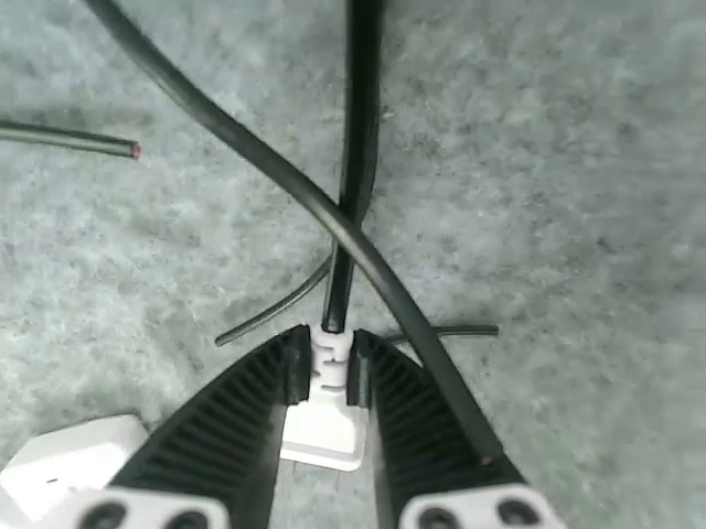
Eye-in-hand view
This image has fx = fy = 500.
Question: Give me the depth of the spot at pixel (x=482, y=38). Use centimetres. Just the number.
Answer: 13.9

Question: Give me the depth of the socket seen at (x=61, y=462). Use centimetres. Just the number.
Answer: 17.3

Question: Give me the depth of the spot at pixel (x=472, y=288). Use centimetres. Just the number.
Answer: 16.5

